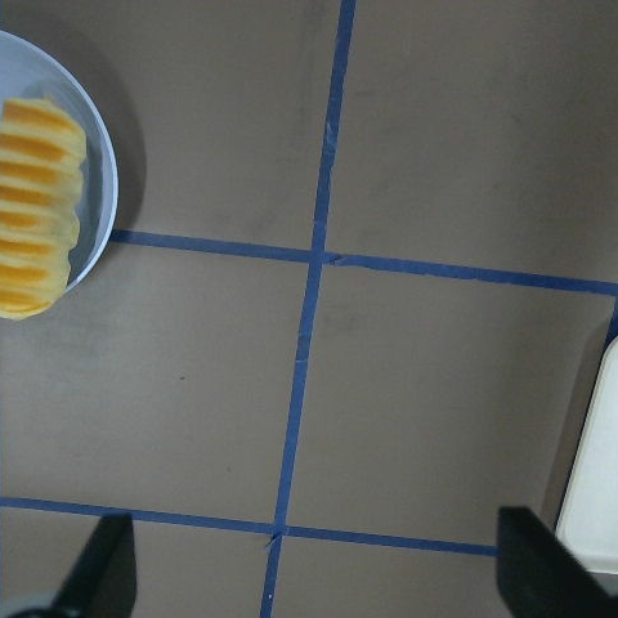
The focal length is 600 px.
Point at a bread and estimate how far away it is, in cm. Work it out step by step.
Location: (28, 228)
Opposite edges: (16, 319), (45, 99)
Apparent size = sqrt((45 - 16)**2 + (319 - 99)**2) = 222 px
Actual size ~ 14.9 cm
Distance = focal length * actual size / apparent size = 600 * 14.9 / 222 = 40.3 cm
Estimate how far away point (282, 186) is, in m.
0.440
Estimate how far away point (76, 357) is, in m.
0.476
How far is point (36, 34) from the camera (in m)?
0.414
